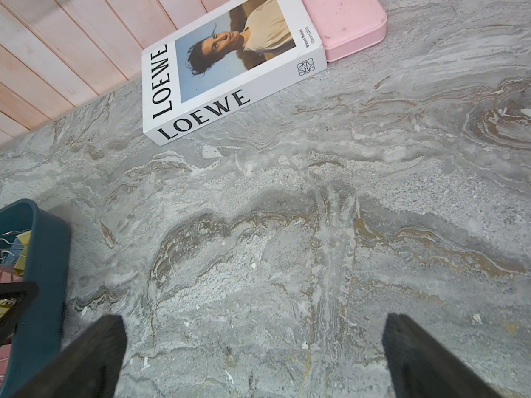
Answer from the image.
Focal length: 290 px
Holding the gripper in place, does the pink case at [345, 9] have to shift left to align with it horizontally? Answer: yes
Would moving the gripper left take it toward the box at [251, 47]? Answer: yes
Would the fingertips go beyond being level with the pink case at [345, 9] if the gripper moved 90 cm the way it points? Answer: yes
